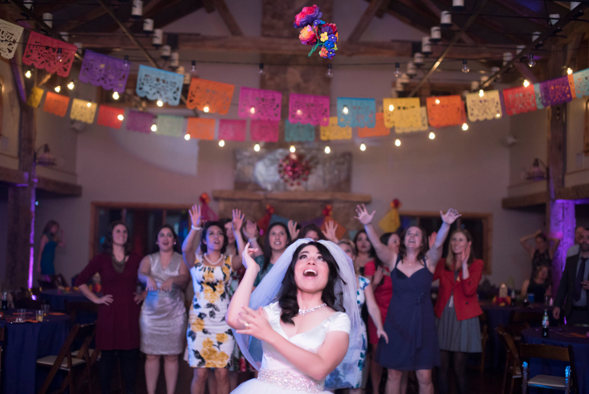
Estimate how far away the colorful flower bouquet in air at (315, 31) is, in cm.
284.6
